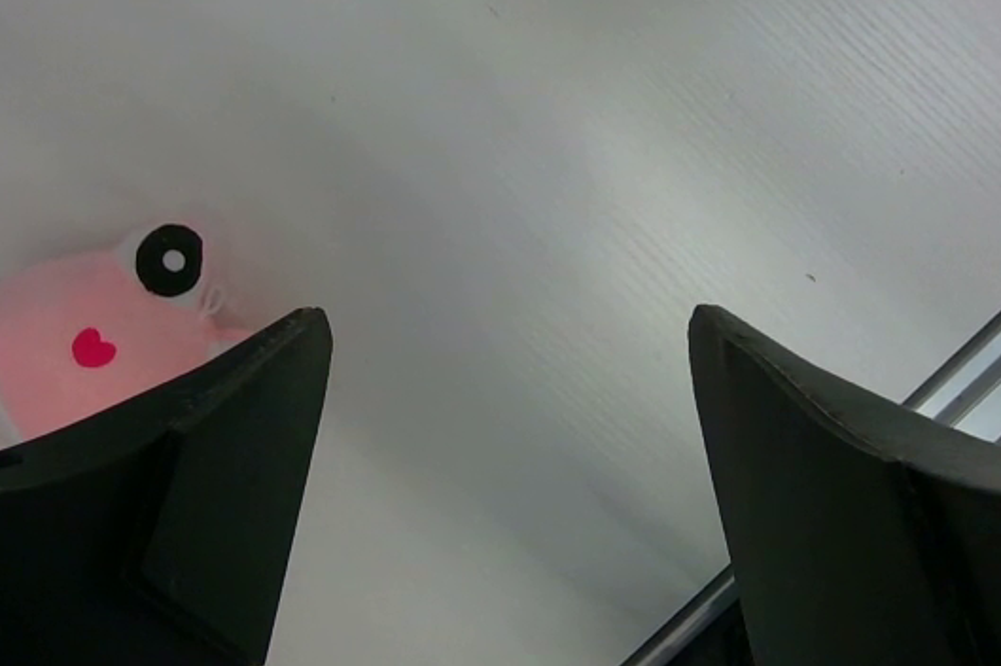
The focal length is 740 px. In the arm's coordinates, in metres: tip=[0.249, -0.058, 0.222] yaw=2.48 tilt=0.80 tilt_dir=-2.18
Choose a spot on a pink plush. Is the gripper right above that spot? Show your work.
Pink plush: pixel (78, 333)
Going straight down, the gripper lands at: (538, 242)
Error right in the image ~ -0.176 m
Error up in the image ~ -0.028 m
Image right, in the arm's axes = (cos(yaw), sin(yaw)) = (cos(2.48), sin(2.48)) = (-0.789, 0.614)
Image up, in the arm's axes = (-sin(yaw), cos(yaw)) = (-0.614, -0.789)
Move = error right * image right + error up * image up = -0.176 * (-0.789, 0.614) + (-0.028) * (-0.614, -0.789) = (0.156, -0.086) m
New position = tip + move = (0.249, -0.058) + (0.156, -0.086) = (0.405, -0.144) m
Distance to move = sqrt(0.156**2 + (-0.086)**2) = 0.178 m
Lined up (within 0.02 m)? 0.178 >= 0.02, so no
